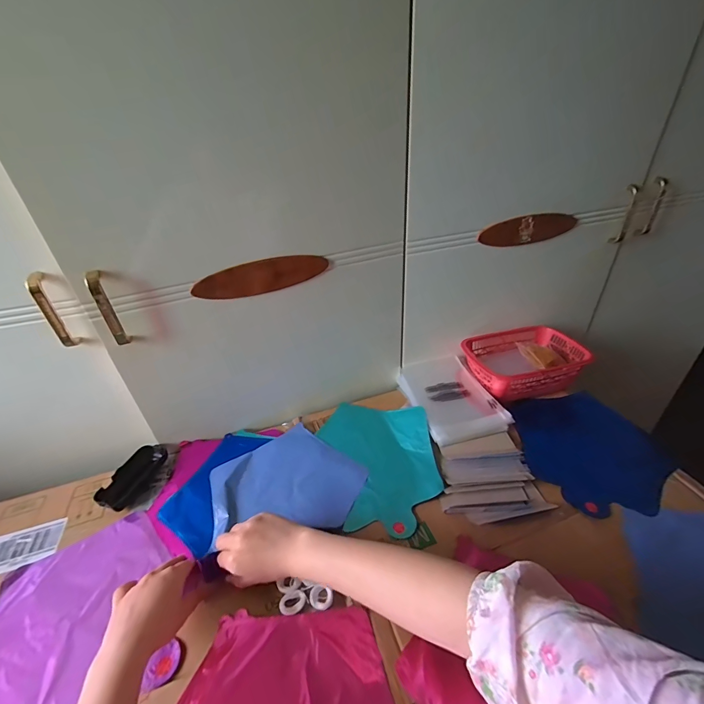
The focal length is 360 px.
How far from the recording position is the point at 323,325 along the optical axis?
0.713m

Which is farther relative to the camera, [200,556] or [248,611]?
[200,556]

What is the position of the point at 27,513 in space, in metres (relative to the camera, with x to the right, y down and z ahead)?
(-0.499, 0.248, 0.560)

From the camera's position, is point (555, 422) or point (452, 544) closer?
point (452, 544)

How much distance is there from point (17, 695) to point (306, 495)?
35.3 centimetres

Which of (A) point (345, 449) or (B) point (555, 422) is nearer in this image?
(A) point (345, 449)

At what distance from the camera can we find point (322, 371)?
734 mm

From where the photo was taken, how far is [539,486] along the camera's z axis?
54.2 cm

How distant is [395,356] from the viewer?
2.413 feet

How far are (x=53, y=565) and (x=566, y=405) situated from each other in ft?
2.774

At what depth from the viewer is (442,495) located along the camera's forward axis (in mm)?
525

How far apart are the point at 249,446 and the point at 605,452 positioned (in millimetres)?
616

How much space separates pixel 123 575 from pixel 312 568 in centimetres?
27.3

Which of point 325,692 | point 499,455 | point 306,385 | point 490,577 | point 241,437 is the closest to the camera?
point 490,577

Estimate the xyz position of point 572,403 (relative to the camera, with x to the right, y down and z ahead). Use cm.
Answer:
(41.6, 9.7, 68.7)

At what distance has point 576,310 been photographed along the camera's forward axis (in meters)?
0.869

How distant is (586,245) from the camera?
2.488 ft

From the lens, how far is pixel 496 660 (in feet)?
0.865

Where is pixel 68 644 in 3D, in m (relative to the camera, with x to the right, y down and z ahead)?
(-0.317, 0.327, 0.408)

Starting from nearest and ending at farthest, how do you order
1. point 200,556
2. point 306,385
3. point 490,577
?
point 490,577 < point 200,556 < point 306,385

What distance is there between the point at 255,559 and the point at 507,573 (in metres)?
0.261

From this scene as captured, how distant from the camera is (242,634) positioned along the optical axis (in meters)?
0.407

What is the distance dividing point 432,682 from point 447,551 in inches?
5.32
